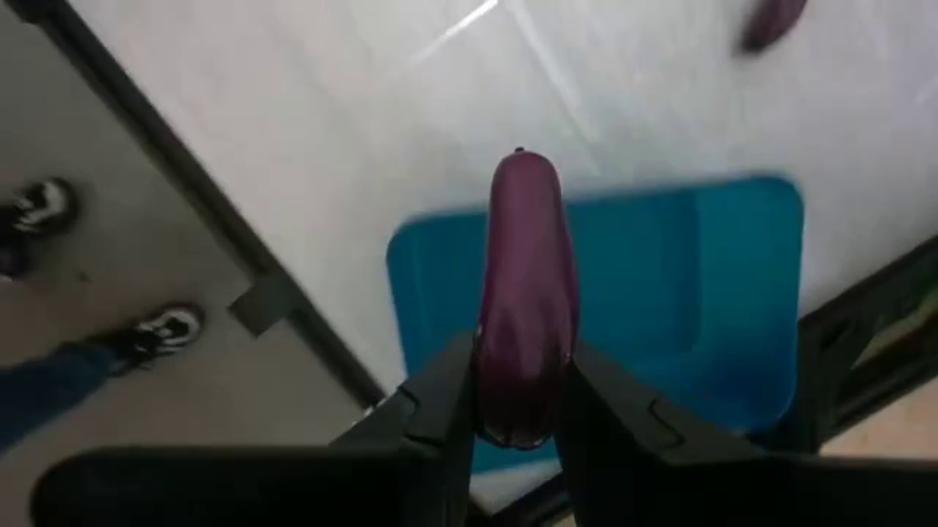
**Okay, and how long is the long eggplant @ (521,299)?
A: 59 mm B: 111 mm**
A

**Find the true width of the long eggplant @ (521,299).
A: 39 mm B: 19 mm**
B

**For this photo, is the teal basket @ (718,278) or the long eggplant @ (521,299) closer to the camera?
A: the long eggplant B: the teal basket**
A

